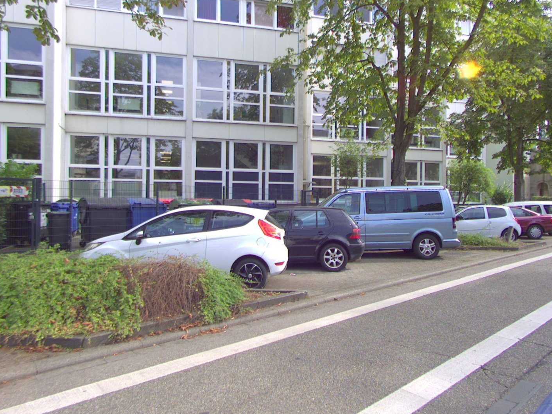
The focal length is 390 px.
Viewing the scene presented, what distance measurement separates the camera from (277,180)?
19078mm

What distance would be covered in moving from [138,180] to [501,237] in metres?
14.4

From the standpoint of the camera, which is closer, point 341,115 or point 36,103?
point 36,103

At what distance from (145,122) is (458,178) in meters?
23.3

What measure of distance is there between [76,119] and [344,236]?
13.4 m

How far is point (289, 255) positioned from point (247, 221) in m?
1.24

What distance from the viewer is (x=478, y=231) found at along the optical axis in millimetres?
13629

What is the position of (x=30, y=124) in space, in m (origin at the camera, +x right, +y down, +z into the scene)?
(-9.51, -3.06, 14.46)

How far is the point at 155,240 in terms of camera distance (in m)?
6.60

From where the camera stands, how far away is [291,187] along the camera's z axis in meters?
19.3

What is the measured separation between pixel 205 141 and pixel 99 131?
6.75 metres

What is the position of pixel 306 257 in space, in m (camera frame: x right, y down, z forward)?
(0.67, 1.08, 8.82)

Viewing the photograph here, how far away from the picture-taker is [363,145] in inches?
964

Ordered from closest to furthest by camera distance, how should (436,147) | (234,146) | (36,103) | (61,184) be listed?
(36,103)
(61,184)
(234,146)
(436,147)

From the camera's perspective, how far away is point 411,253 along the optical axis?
38.5 feet

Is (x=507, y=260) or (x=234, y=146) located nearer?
(x=507, y=260)

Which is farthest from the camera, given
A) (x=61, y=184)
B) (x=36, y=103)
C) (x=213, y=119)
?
(x=213, y=119)

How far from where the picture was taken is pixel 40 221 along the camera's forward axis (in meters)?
11.3

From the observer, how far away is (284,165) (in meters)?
20.3

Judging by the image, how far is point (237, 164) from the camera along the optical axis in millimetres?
22885

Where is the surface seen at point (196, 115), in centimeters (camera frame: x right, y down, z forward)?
(-374, -413, 1801)

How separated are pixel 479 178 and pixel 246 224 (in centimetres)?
2853

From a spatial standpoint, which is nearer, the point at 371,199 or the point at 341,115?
the point at 371,199
